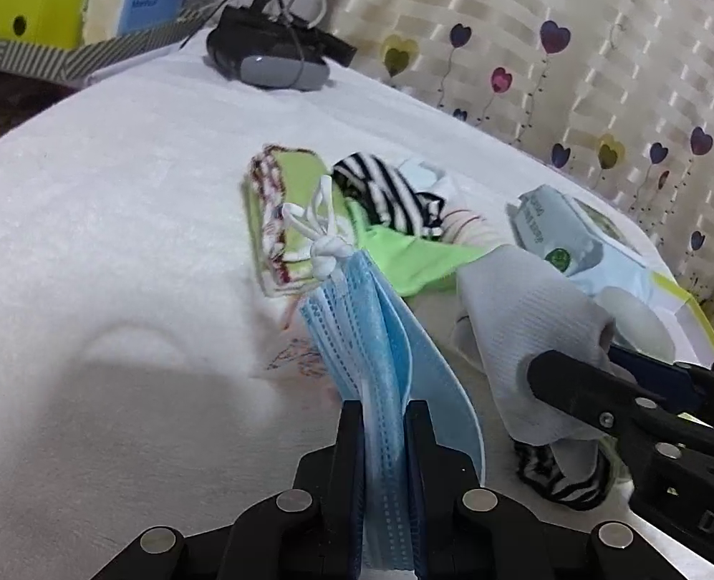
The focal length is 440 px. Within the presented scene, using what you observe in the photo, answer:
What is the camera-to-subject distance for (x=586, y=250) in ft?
0.975

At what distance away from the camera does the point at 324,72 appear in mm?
485

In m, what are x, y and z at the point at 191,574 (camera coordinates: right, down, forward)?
(-0.030, 0.050, 0.062)

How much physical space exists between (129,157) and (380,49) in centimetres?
54.5

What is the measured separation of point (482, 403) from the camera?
21.9 centimetres

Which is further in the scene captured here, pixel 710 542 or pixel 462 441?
pixel 462 441

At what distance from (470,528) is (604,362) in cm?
10.7

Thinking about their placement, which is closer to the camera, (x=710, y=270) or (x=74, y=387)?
(x=74, y=387)

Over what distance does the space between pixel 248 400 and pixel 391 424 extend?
9.3 centimetres

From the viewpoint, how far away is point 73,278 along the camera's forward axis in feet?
0.611

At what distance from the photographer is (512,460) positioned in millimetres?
203

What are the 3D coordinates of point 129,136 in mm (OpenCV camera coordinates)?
(-174, -117, 291)

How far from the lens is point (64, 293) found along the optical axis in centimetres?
17.9

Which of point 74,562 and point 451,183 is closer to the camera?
point 74,562

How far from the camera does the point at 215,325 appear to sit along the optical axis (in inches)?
7.93

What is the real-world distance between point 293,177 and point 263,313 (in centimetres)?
8.5

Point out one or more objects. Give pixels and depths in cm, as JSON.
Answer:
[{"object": "folded blue face mask", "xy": [381, 343], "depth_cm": 11.2}]

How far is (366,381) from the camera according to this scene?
110mm
